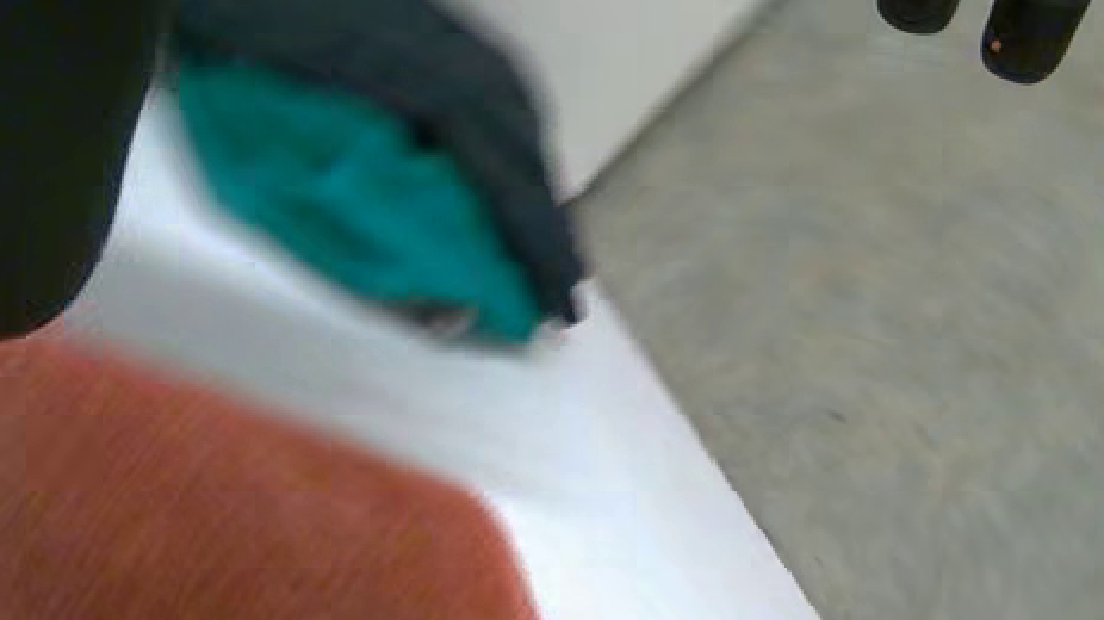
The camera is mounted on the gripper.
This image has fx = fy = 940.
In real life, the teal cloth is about 225mm long.
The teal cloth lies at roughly 451mm from the camera.
